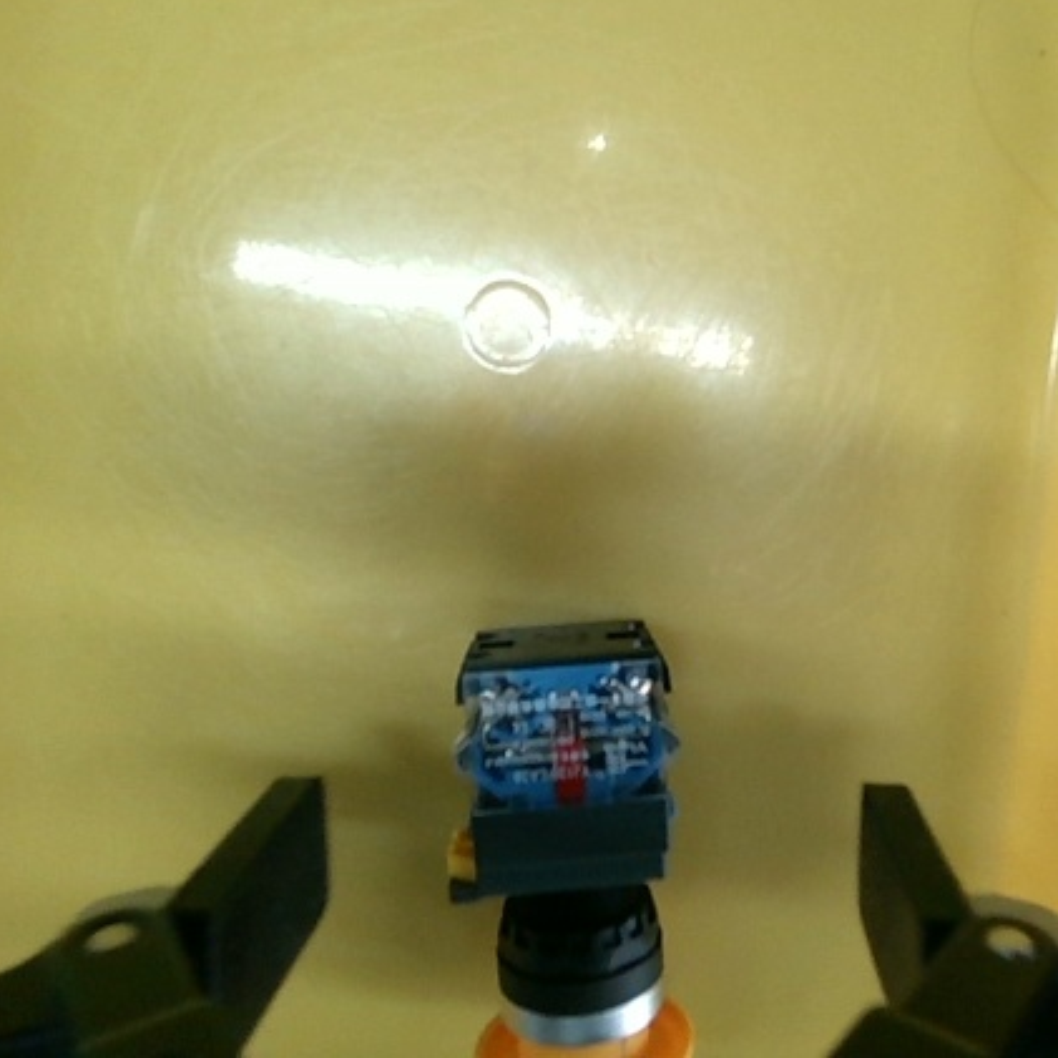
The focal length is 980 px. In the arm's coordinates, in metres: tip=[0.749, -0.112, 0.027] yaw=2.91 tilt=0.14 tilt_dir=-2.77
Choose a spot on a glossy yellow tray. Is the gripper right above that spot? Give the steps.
Glossy yellow tray: at (393, 255)
Going straight down, the gripper lands at: (600, 813)
Offset right in the picture ≈ -0.035 m
Offset up in the picture ≈ 0.097 m
Picture right, in the arm's axes = (cos(yaw), sin(yaw)) = (cos(2.91), sin(2.91)) = (-0.973, 0.230)
Picture up, in the arm's axes = (-sin(yaw), cos(yaw)) = (-0.230, -0.973)
Move = offset right × picture right + offset up × picture up = -0.035 × (-0.973, 0.230) + 0.097 × (-0.230, -0.973) = (0.012, -0.102) m
Target = tip + move = (0.749, -0.112) + (0.012, -0.102) = (0.761, -0.214) m
Distance to move = √(0.012² + (-0.102)²) = 0.103 m
Lined up (within 0.02 m)? 0.103 ≥ 0.02, so no
